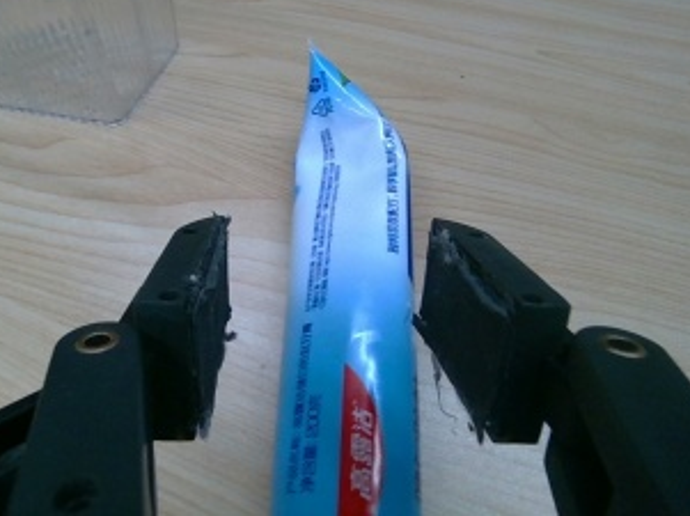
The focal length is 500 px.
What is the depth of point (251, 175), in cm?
22.6
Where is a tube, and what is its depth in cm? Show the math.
Pixel: (351, 264)
Edge pixels: (292, 280), (411, 280)
Apparent size = 411 − 292 = 119 px
Real size ≈ 3.7 cm
Depth = focal length × real size ÷ apparent size = 500 × 3.7 ÷ 119 = 15.5 cm
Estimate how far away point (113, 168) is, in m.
0.231
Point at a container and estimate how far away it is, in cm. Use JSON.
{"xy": [30, 35], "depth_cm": 21.5}
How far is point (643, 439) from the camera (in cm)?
5.2
